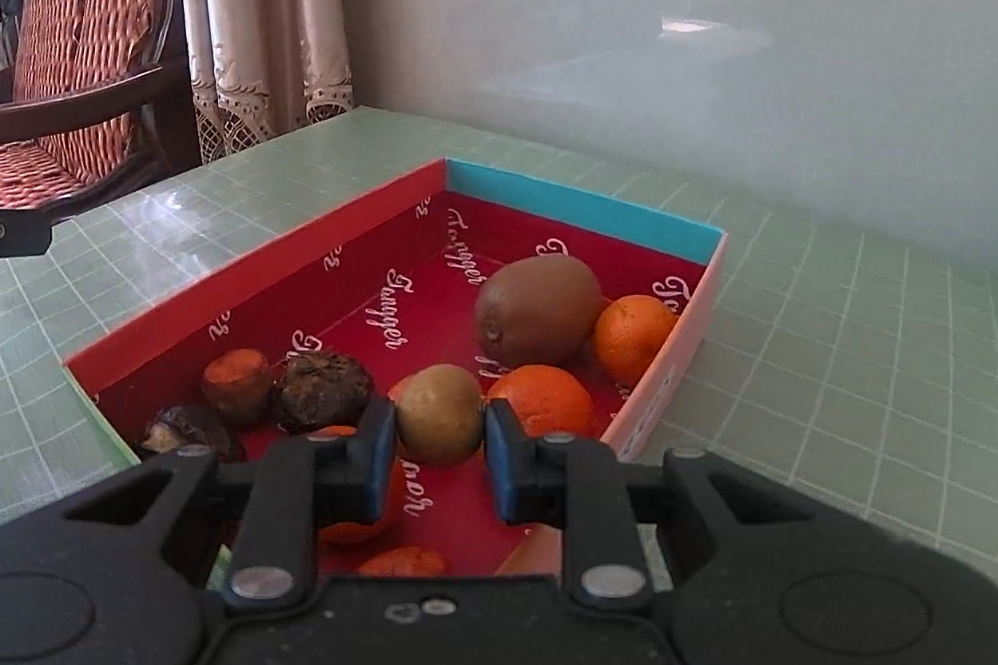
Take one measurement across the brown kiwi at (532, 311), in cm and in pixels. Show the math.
True size ≈ 5.4 cm
Endpoints: (473, 313), (603, 309)
Size in the image = √((603 − 473)² + (313 − 309)²) = 130 px
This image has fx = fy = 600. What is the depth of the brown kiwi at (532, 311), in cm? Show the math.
Depth = focal length × true size / size in the image = 600 × 5.4 / 130 = 24.9 cm
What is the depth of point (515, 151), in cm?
50.1
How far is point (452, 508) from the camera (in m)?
0.19
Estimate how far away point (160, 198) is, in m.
0.45
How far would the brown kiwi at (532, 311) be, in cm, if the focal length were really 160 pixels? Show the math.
Depth = focal length × true size / size in the image = 160 × 5.4 / 130 = 6.6 cm
